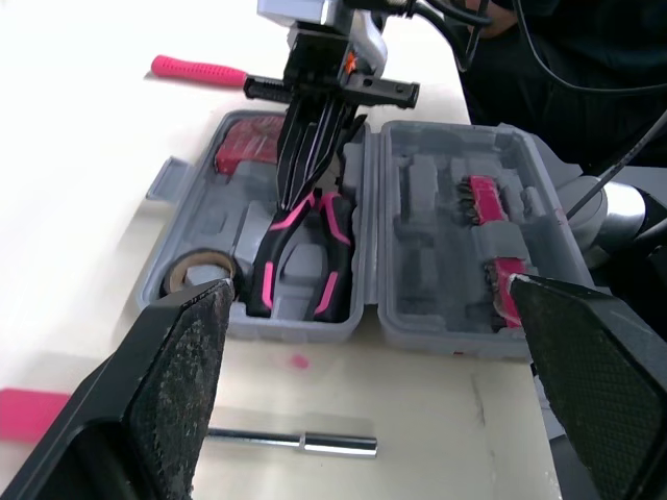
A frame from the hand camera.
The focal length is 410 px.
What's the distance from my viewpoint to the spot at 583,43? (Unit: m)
0.760 m
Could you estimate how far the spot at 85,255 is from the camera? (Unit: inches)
9.7 in
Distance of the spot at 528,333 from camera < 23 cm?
yes
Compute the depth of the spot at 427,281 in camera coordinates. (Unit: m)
0.237 m
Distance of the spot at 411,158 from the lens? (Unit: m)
0.307 m
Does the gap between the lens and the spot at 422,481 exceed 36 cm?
no
